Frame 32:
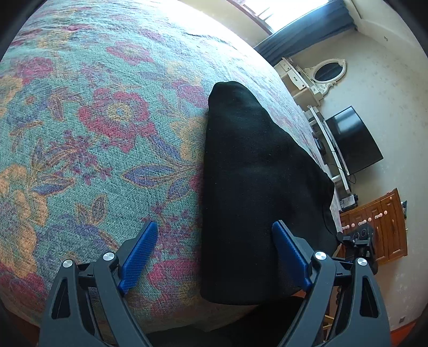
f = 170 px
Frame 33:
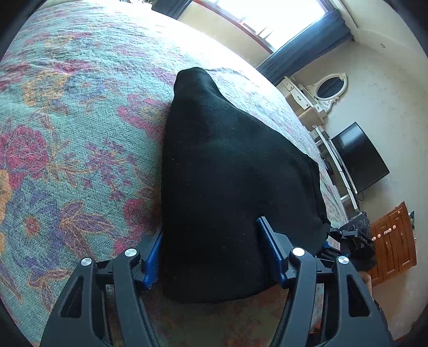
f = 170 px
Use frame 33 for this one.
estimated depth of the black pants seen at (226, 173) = 12.0 cm
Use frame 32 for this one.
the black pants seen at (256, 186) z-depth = 13.3 cm
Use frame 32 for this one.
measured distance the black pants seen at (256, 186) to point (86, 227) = 13.0 cm
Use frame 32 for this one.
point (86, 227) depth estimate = 7.6 cm
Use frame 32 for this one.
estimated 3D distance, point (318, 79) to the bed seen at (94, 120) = 314.3 cm
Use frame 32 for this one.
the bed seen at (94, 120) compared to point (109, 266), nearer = Point (109, 266)
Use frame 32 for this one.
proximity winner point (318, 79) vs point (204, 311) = Point (204, 311)
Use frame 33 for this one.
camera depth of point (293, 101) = 218.9 cm
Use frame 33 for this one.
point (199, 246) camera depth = 9.0 cm
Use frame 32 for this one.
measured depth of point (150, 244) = 9.7 cm
